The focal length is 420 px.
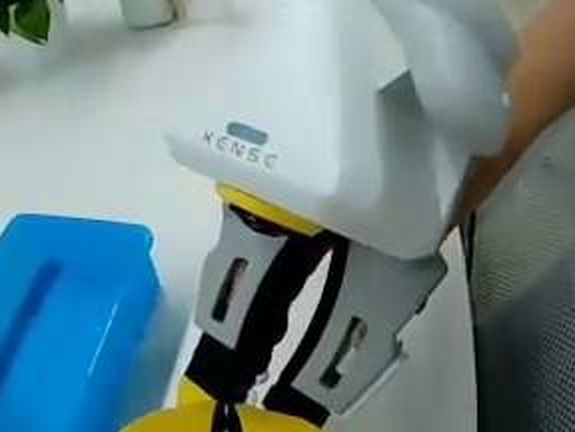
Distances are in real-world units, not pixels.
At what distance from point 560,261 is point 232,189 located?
0.271 m

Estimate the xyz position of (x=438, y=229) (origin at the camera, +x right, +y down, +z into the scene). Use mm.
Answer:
(37, 3, 98)

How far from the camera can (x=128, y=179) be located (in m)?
0.377

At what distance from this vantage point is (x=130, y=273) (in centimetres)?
24.3

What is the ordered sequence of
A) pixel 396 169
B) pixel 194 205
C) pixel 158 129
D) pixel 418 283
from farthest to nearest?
pixel 158 129 > pixel 194 205 > pixel 418 283 > pixel 396 169

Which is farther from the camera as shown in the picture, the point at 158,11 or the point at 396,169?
the point at 158,11

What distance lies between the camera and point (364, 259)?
0.440 ft

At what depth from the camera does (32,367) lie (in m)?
0.240

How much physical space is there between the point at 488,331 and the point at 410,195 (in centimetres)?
24.8

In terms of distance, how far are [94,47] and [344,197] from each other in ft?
2.290

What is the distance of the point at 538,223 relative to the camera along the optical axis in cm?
28.6

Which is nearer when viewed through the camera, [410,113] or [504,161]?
[410,113]

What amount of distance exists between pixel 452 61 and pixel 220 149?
0.158 ft

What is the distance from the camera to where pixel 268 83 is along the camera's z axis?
3.23 inches

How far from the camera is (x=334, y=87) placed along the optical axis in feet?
0.258

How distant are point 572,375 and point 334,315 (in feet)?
0.658

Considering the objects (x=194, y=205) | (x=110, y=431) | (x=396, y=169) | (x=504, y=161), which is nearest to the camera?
(x=396, y=169)

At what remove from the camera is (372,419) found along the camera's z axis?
8.92 inches

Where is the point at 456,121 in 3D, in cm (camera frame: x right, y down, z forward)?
(3.3, -1.8, 7.5)

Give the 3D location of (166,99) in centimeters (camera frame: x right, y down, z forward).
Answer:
(-14.3, -14.1, 47.7)

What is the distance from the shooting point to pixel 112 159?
0.401 metres

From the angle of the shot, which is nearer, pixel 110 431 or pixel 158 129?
pixel 110 431

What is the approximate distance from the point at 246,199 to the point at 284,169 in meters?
0.015
